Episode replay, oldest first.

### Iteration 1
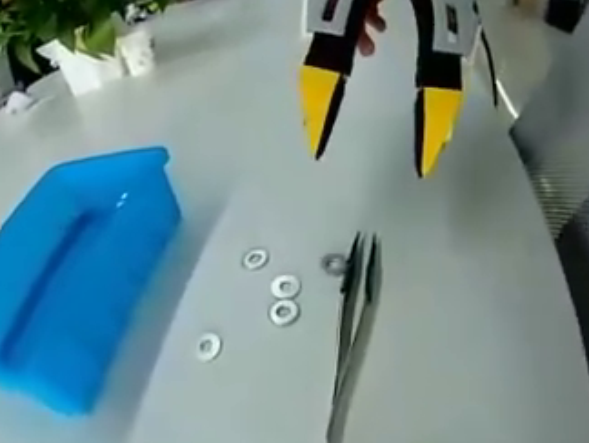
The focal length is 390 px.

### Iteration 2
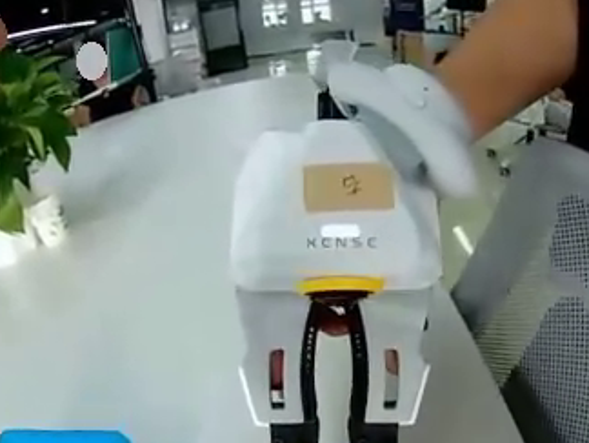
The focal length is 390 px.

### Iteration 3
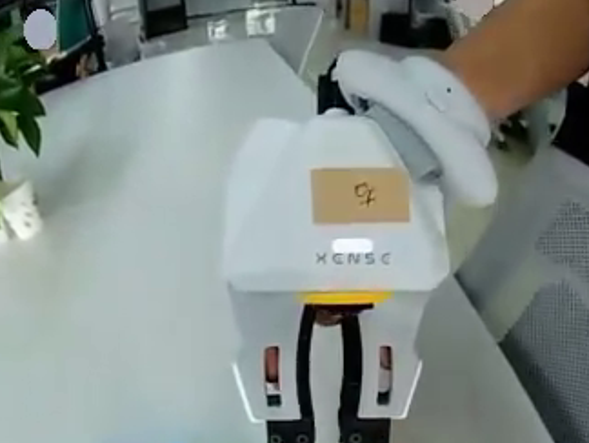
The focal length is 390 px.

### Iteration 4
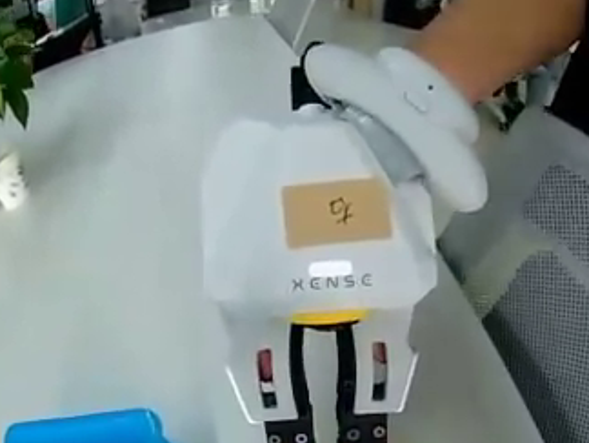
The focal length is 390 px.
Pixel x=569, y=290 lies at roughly 23.8 centimetres from the camera.
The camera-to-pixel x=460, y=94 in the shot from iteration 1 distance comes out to 17.7 centimetres.
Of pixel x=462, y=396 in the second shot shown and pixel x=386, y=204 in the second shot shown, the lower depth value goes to pixel x=386, y=204 in the second shot shown.
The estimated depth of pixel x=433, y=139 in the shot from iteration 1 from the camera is 18.4 centimetres.
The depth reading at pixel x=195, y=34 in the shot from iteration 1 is 78.1 centimetres.
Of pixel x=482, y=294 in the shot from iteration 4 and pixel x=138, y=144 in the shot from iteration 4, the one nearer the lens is pixel x=482, y=294 in the shot from iteration 4.
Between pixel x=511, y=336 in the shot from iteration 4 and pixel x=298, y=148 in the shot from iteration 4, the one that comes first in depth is pixel x=298, y=148 in the shot from iteration 4.
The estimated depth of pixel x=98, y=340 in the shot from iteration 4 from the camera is 28.8 centimetres.
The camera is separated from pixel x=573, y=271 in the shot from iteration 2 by 21.9 centimetres.
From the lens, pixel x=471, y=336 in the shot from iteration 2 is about 27.2 centimetres away.
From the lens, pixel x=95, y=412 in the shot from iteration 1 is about 16.0 centimetres away.
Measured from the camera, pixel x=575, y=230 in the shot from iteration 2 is 22.1 centimetres away.
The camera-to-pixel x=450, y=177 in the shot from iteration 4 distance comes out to 9.8 centimetres.
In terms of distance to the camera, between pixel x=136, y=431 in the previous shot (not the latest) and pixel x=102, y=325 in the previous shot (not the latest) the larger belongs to pixel x=102, y=325 in the previous shot (not the latest).
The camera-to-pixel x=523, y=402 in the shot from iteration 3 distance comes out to 24.0 centimetres.
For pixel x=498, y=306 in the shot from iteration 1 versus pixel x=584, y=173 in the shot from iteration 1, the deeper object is pixel x=584, y=173 in the shot from iteration 1.
